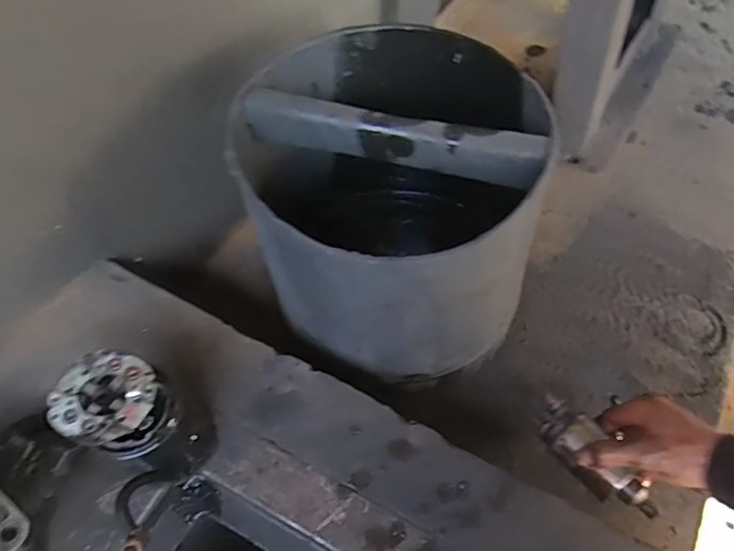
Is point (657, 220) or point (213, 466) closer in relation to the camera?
point (213, 466)

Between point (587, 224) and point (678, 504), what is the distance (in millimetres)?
404

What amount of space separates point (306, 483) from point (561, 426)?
0.256 m

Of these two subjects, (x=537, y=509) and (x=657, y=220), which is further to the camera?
(x=657, y=220)

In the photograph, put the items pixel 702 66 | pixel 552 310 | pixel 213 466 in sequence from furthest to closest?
1. pixel 702 66
2. pixel 552 310
3. pixel 213 466

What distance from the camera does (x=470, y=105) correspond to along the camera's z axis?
0.594 meters

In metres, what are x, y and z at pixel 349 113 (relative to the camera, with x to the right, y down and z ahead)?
(-0.014, -0.145, 0.509)

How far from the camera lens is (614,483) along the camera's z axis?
0.485 m

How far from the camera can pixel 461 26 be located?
1.070 m

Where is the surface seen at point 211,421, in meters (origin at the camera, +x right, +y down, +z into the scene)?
(-0.144, 0.138, 0.502)

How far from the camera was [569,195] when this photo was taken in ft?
2.678

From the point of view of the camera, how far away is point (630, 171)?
0.846 m

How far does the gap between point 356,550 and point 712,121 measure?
895mm

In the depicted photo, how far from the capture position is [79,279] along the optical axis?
0.594 meters

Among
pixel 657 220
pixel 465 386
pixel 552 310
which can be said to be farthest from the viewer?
pixel 657 220

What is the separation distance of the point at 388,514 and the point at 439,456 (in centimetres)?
6.7

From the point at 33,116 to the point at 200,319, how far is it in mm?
233

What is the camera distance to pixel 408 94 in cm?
62.4

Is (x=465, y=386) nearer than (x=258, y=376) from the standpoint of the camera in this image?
No

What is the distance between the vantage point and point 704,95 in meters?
0.933

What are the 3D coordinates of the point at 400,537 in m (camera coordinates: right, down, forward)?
(0.029, 0.220, 0.434)

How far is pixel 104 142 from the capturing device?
1.934 feet

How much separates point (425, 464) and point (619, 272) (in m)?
0.428
